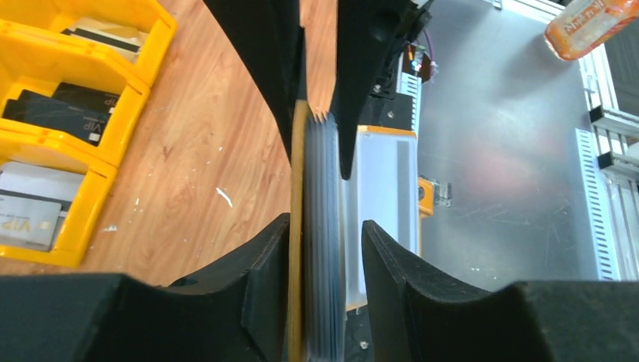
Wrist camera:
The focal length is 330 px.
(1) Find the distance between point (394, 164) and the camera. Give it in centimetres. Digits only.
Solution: 19.7
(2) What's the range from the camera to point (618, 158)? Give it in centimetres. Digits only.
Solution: 60.4
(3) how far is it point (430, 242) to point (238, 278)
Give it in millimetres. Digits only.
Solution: 446
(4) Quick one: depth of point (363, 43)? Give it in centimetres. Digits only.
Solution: 8.9
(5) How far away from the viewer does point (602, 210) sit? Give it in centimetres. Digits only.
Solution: 58.4
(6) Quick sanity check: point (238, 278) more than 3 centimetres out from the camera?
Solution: yes
